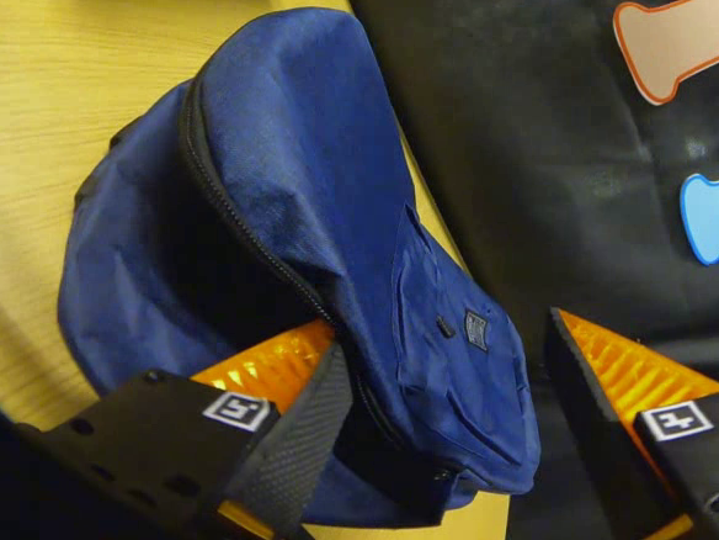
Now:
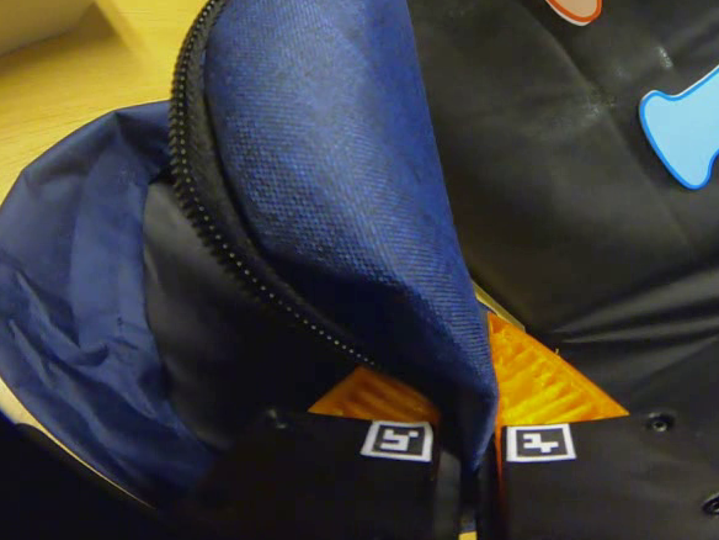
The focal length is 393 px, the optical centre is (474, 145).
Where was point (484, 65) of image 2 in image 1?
[566, 119]
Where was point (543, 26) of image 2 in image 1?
[623, 98]
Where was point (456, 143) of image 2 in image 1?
[520, 179]
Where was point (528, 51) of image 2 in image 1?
[606, 115]
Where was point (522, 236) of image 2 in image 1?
[548, 274]
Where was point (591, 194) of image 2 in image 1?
[619, 250]
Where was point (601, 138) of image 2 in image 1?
[642, 204]
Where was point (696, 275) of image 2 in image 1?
[682, 343]
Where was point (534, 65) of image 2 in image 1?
[607, 129]
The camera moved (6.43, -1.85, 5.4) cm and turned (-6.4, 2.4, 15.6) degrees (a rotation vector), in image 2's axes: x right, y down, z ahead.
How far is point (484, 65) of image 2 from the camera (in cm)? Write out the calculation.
Match in image 1: (566, 119)
Lens distortion: too large to triangulate
Depth by eye ~ 43.8 cm
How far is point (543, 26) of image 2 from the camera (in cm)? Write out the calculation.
Match in image 1: (623, 98)
Lens distortion: too large to triangulate
Depth by eye ~ 42.2 cm
